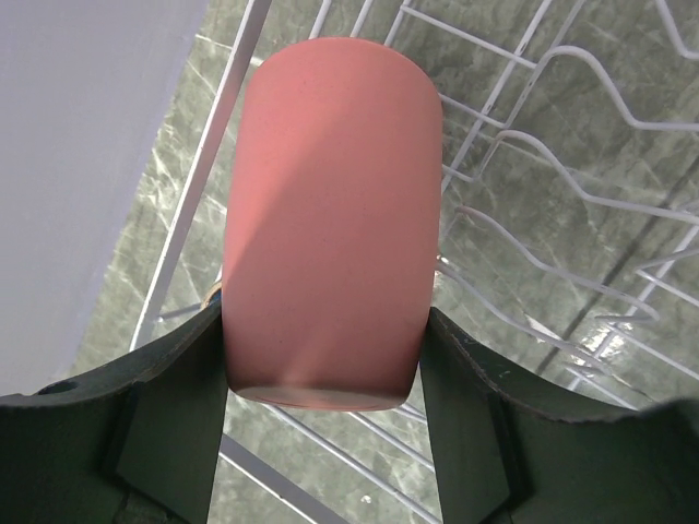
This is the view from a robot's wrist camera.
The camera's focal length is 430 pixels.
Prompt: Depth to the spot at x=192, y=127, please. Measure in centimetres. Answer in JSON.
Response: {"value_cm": 29.6}

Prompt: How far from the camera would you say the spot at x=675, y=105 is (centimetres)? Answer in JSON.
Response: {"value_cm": 20.4}

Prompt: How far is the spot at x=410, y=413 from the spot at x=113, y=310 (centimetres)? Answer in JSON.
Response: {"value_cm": 25.7}

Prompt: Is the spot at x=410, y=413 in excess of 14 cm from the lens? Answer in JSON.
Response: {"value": true}

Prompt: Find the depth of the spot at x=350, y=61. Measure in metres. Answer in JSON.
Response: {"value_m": 0.116}

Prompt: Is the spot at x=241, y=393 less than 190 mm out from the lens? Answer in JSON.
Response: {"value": true}

